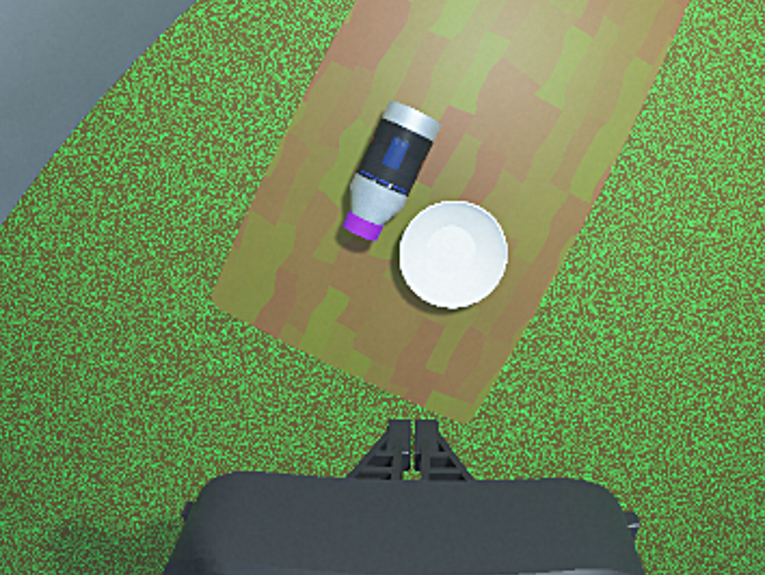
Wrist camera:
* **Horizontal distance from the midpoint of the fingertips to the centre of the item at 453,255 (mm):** 44 mm
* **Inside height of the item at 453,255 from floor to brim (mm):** 23 mm
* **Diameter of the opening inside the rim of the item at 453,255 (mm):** 85 mm
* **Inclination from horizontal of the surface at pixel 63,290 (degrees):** 0°
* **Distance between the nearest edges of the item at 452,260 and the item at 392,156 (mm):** 12 mm
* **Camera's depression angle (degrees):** 76°
